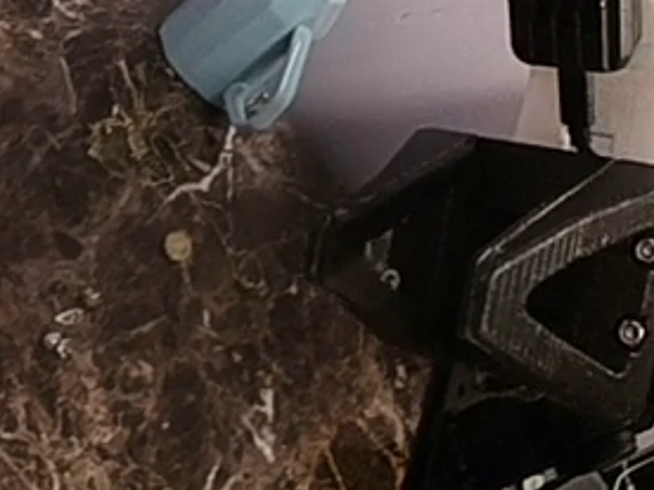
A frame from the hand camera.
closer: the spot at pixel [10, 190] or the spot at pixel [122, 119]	spot at pixel [10, 190]
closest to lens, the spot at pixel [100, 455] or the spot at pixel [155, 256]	spot at pixel [100, 455]
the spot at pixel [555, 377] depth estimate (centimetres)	17.7
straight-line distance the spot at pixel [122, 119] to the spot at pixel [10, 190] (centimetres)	11.2
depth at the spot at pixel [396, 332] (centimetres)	21.6
